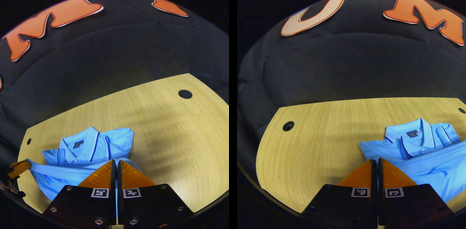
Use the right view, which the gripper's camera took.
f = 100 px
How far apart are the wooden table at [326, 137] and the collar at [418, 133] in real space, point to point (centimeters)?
around 28.0 centimeters
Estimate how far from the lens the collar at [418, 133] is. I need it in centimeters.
around 25.5 centimeters
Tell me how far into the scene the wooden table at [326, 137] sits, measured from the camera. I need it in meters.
around 0.290 meters
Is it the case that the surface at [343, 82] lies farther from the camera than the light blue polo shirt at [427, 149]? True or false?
true
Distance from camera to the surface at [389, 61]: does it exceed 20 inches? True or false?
false
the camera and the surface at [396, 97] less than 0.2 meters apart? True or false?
false
